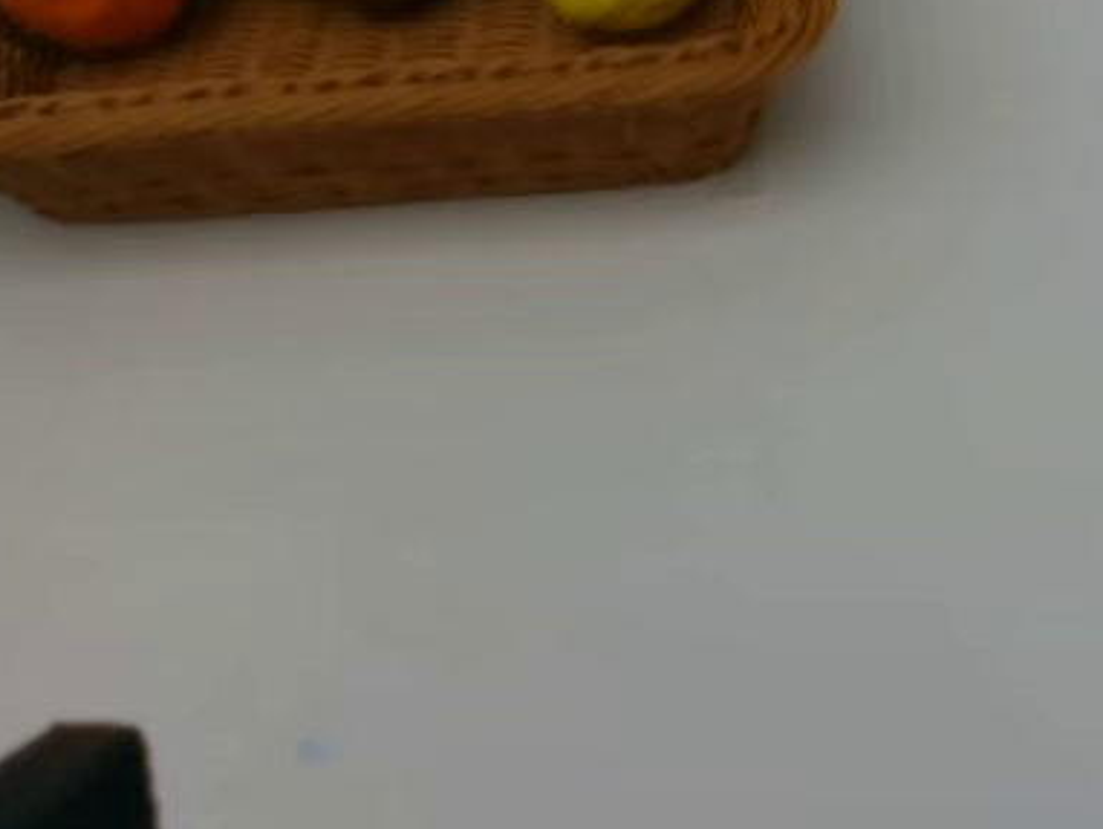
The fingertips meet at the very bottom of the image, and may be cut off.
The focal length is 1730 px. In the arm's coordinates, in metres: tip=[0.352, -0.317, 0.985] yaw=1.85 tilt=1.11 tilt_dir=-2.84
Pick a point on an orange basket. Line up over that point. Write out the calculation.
Orange basket: pixel (376, 137)
Going straight down, the gripper lands: below the image
Offset right in the image ~ -0.141 m
Offset up in the image ~ 0.334 m
Image right, in the arm's axes = (cos(yaw), sin(yaw)) = (cos(1.85), sin(1.85)) = (-0.276, 0.961)
Image up, in the arm's axes = (-sin(yaw), cos(yaw)) = (-0.961, -0.276)
Move = offset right * image right + offset up * image up = -0.141 * (-0.276, 0.961) + 0.334 * (-0.961, -0.276) = (-0.282, -0.228) m
Target = tip + move = (0.352, -0.317) + (-0.282, -0.228) = (0.070, -0.545) m
Length of the move = sqrt((-0.282)**2 + (-0.228)**2) = 0.363 m
Lined up before the move (within 0.02 m)? 0.363 >= 0.02, so no
